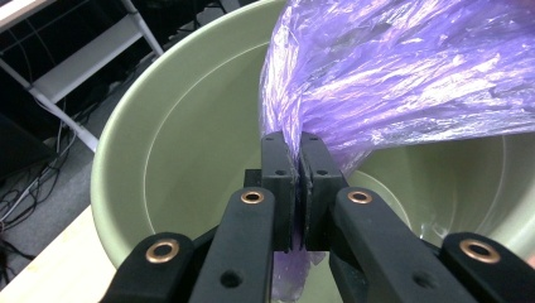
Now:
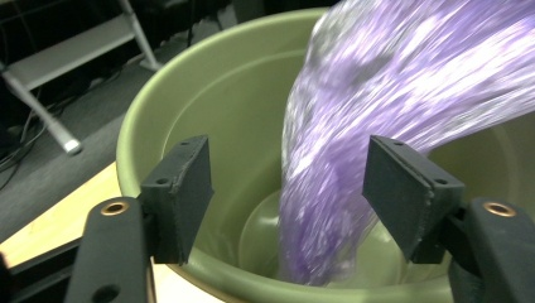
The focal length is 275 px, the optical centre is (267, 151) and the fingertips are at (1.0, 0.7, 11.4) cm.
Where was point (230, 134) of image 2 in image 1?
[222, 133]
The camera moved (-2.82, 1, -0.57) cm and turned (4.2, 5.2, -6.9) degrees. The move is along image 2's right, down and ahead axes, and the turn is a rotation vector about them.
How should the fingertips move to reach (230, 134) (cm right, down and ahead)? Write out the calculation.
Same point in image 1: (222, 133)
Lens distortion: small
Without the rotation = (222, 133) rotated by (-4.2, -5.2, 6.9) degrees = (197, 146)
Disparity in x = 197 - 230 = -33 px
Pixels from centre = 197 - 267 = -70 px
Depth = (focal length * move right - pixels from centre * move ahead) / disparity = (275 * (-2.82) - (-70) * (-0.57)) / (-33) = (-775.5 - 39.9) / (-33) = -815.4 / (-33) = 24.7 cm
Right of the camera = (x - centre x) * depth / focal length = (230 - 267) * 24.7 / 275 = -3.3 cm
Down from the camera = (y - centre y) * depth / focal length = (134 - 151) * 24.7 / 275 = -1.5 cm
Offset = (right, down, depth) - fingertips = (-3.3, -1.5, 24.7) - (1.0, 0.7, 11.4) = (-4.3, -2.2, 13.3) cm
Between the fingers? no
